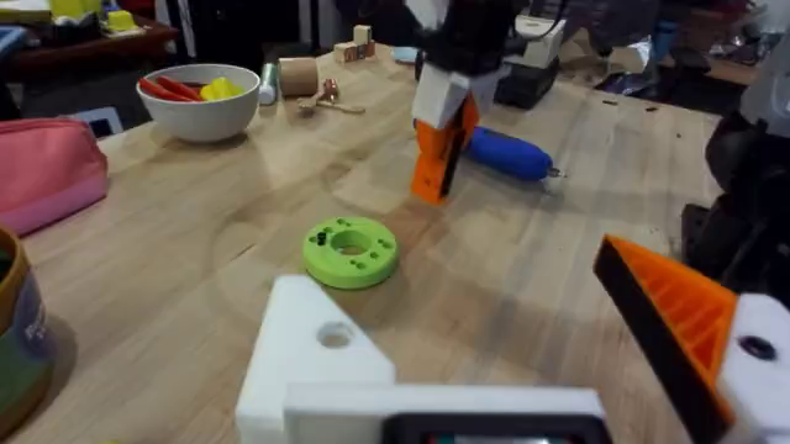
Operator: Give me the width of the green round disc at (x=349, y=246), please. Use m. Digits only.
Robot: 0.085
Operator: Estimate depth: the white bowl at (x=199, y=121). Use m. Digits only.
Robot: 0.556
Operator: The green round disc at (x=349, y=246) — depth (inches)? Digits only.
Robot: 17.4
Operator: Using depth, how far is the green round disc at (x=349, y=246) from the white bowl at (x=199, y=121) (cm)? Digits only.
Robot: 27.2
